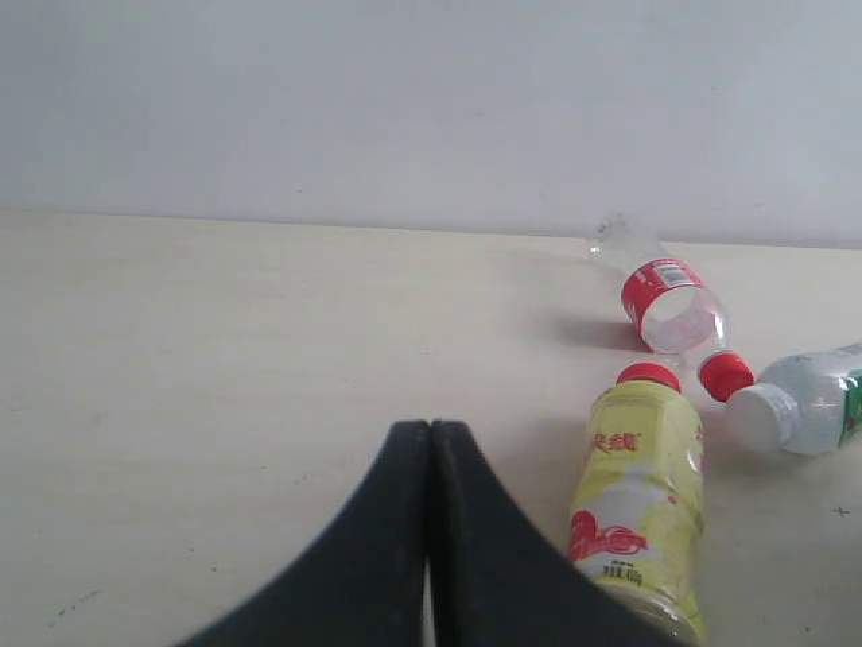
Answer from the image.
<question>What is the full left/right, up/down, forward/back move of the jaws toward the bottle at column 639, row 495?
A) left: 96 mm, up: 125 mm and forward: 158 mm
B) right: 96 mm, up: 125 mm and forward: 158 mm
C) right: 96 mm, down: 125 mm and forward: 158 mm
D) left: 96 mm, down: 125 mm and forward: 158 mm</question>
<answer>C</answer>
